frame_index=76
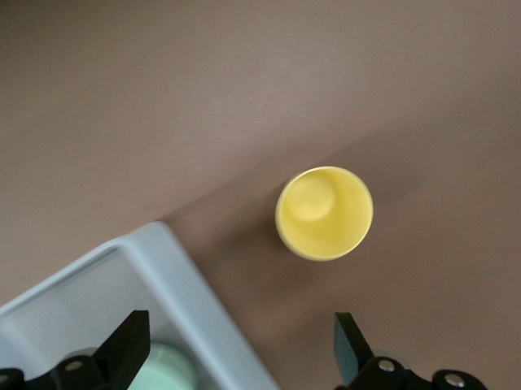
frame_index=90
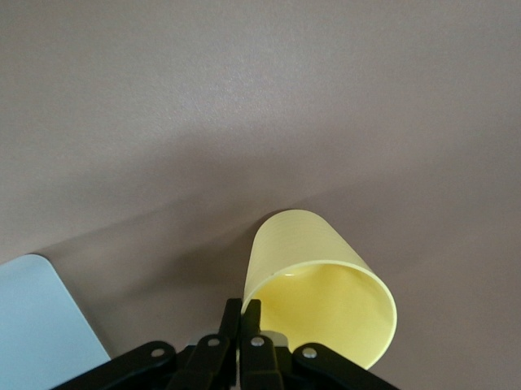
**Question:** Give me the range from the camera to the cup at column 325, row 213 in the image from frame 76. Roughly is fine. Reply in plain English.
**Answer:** Roughly 34 cm from the viewpoint.

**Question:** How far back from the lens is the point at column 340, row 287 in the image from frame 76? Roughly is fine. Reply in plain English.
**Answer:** Roughly 36 cm from the viewpoint.

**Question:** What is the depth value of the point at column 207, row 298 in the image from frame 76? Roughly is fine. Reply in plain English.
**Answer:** I'd estimate 33 cm.

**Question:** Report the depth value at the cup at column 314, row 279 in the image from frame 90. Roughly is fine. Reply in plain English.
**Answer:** The camera is 23 cm from the cup at column 314, row 279 in the image from frame 90.

